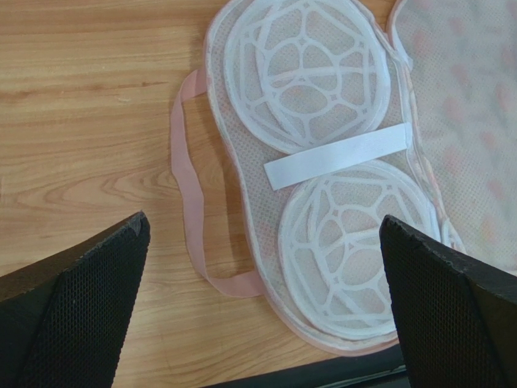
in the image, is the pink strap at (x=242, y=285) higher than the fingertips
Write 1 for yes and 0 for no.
0

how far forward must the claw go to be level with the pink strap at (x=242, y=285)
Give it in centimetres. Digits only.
5.8

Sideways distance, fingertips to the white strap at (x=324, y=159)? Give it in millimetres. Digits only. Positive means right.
+48

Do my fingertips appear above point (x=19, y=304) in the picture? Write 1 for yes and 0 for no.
1

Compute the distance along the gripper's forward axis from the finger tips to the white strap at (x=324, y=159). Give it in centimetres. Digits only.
14.0

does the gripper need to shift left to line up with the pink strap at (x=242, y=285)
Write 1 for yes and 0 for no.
1

